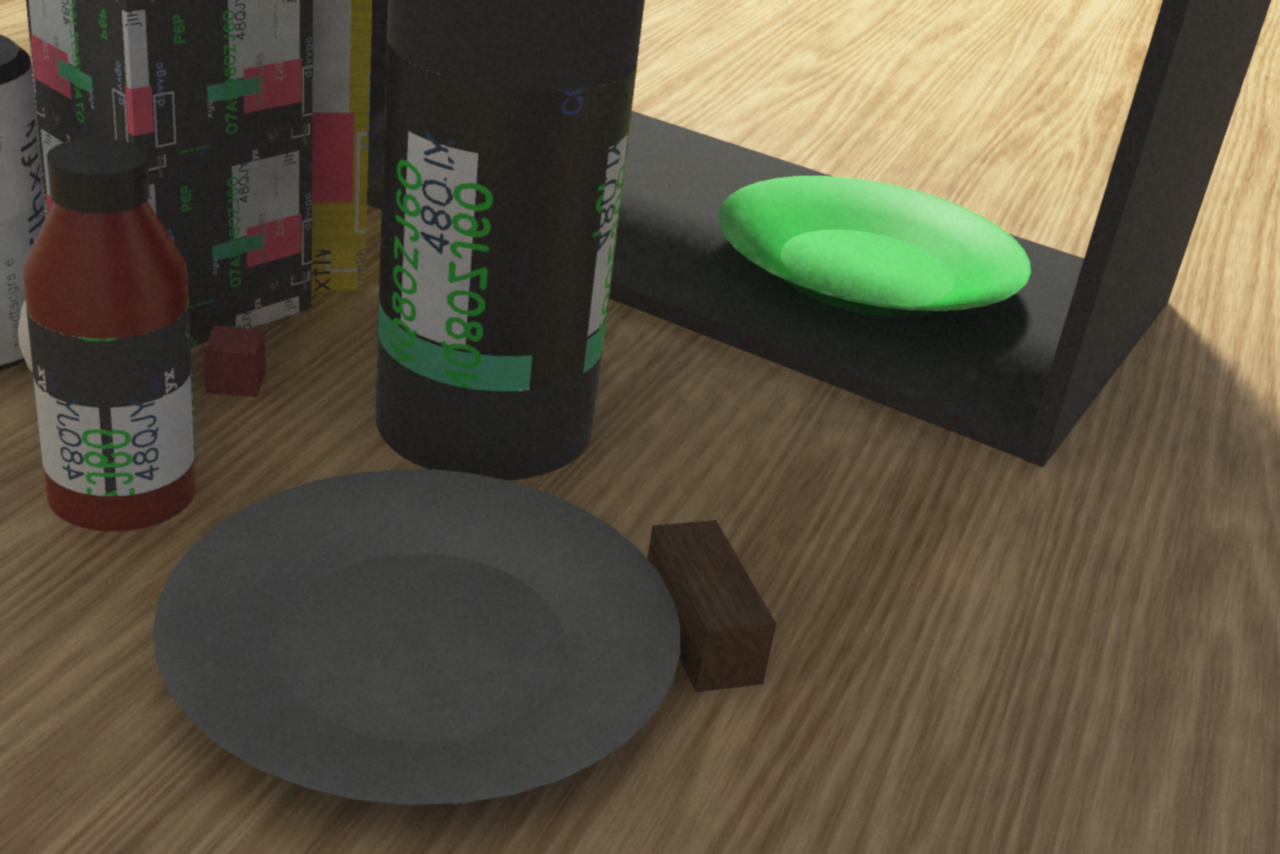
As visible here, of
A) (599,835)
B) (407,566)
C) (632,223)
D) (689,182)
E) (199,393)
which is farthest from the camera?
(689,182)

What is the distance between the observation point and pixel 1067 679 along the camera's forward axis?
505 millimetres

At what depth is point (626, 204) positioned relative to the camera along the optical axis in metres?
0.787

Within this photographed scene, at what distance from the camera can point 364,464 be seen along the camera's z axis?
564mm

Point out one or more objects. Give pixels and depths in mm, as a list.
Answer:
- plate [416, 636]: 477 mm

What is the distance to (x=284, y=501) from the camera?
20.18 inches

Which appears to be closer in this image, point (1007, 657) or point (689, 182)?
point (1007, 657)

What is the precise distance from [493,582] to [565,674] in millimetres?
52

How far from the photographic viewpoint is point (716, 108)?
96.3 cm

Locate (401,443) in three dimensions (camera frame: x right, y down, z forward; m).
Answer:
(-0.092, 0.006, 0.569)

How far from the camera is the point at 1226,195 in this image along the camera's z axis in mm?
938

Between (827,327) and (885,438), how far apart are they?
83 mm

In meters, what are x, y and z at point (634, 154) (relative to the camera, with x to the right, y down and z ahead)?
(-0.003, -0.157, 0.850)

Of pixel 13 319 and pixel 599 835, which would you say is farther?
pixel 13 319

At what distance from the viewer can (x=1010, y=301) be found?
740 mm

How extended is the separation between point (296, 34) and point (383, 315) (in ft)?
0.420

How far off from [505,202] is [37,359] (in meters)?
0.162

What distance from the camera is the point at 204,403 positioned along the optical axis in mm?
587
